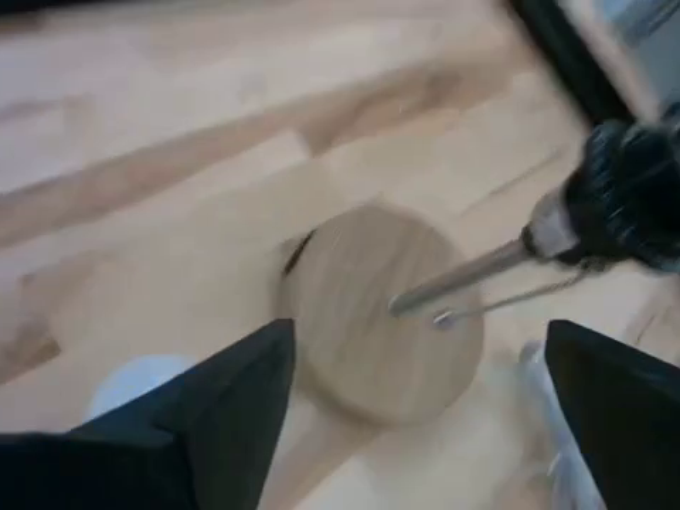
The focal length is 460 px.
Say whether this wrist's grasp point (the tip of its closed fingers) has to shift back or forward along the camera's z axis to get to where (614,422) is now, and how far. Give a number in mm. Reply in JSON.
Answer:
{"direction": "back", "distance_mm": 31}

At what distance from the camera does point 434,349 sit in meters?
0.294

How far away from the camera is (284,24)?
14.85 inches

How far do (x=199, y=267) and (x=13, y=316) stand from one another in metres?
0.094

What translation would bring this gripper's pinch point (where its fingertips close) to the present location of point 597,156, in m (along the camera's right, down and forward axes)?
(0.060, -0.051, 0.027)

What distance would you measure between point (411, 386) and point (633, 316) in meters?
0.291

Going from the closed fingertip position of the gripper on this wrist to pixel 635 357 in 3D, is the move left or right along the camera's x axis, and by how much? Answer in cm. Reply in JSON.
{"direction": "right", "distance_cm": 3.3}

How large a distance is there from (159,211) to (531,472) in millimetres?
321

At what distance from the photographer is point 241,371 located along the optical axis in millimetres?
78

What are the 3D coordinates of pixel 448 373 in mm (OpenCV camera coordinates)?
(71, 77, 292)

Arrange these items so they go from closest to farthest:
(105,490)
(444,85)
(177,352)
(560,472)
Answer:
(105,490) → (177,352) → (560,472) → (444,85)

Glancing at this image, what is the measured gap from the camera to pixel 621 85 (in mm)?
548

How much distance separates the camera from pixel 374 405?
0.267m

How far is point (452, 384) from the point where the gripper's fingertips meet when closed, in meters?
0.201

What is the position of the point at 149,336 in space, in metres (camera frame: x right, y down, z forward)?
(-0.106, 0.046, 0.267)

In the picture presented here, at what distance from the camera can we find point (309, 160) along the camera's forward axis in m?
0.344

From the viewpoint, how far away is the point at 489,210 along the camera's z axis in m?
0.399

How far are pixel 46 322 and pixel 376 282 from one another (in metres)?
0.182

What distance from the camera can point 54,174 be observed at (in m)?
0.277

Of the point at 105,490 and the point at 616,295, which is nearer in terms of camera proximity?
the point at 105,490

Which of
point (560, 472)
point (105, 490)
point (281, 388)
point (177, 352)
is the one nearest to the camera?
point (105, 490)

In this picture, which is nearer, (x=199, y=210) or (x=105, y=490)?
(x=105, y=490)

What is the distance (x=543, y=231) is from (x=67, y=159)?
26.6 centimetres

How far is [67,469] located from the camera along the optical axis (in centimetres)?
4.2

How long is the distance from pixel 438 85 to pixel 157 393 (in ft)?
1.362

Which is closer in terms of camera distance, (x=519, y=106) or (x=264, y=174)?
(x=264, y=174)

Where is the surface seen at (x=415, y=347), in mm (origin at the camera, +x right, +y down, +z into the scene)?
(49, 59, 290)
